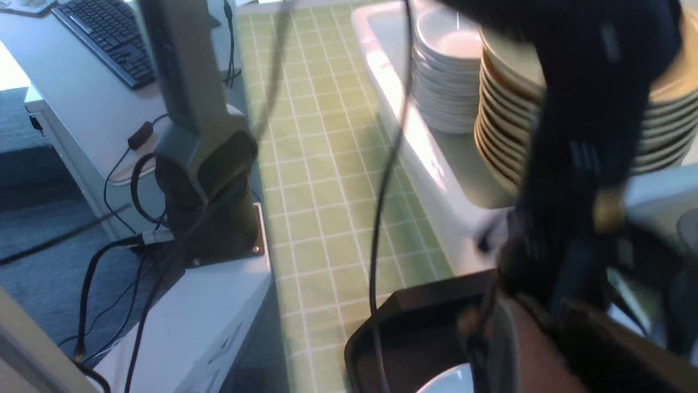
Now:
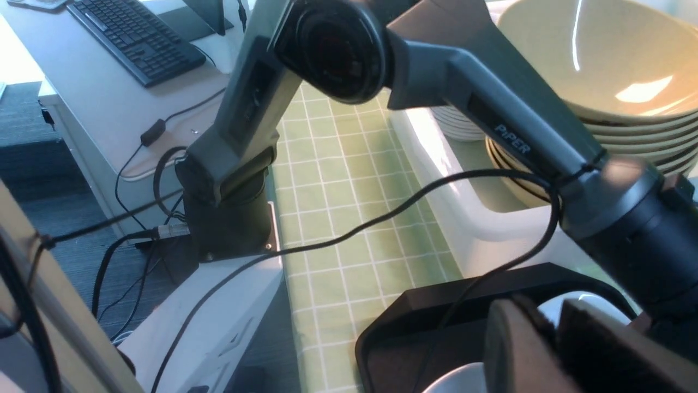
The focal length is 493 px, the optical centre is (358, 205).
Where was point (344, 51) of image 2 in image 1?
moved
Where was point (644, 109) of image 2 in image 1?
hidden
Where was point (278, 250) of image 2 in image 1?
[266, 253]
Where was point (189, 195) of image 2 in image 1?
[171, 199]
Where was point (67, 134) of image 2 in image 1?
[56, 139]
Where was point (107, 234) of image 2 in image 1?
[103, 238]
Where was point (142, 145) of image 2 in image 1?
[129, 149]
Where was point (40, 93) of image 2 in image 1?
[27, 98]
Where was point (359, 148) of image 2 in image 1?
[347, 145]
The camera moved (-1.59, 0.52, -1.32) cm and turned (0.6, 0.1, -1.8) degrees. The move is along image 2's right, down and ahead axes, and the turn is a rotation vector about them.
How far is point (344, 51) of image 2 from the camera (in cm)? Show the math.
In image 1: it moved, so can't triangulate
Depth ~ 31.3 cm
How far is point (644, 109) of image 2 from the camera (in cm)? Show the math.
In image 1: hidden, so can't triangulate
Depth ~ 51.4 cm
